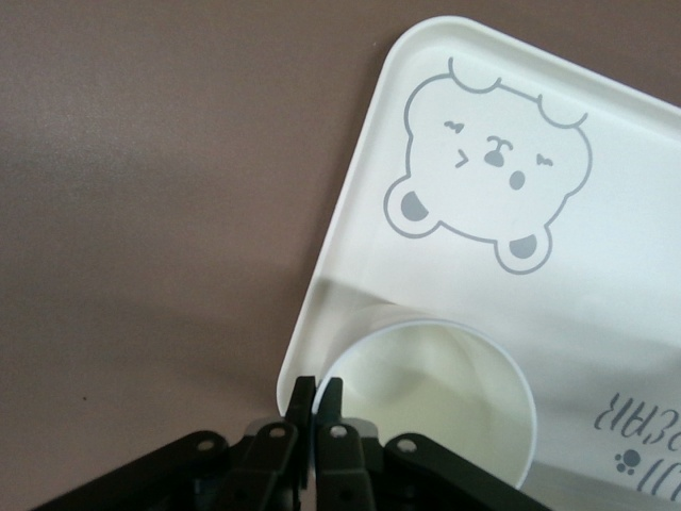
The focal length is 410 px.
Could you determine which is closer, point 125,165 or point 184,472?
point 184,472

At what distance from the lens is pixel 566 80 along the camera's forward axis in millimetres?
204

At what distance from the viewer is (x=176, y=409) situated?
0.21 m

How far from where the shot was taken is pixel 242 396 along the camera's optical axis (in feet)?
0.70

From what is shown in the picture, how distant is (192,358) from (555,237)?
0.20 m

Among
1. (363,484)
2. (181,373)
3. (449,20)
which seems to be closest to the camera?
(363,484)

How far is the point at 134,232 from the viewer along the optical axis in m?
0.20

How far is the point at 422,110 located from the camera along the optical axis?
0.658ft

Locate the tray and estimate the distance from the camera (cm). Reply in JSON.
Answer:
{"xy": [617, 276], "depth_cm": 22.1}

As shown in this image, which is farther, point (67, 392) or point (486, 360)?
point (67, 392)

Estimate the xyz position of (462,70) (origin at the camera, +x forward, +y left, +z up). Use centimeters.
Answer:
(20.0, -5.8, 9.2)

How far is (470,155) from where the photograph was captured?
0.21 meters

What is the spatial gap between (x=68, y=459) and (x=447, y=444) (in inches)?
7.51

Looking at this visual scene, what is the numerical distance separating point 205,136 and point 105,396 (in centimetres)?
14.1

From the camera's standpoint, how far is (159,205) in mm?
200

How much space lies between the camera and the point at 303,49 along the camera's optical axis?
198mm

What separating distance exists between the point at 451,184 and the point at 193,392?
0.556 feet

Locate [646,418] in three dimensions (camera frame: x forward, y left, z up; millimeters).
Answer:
(234, -173, -91)
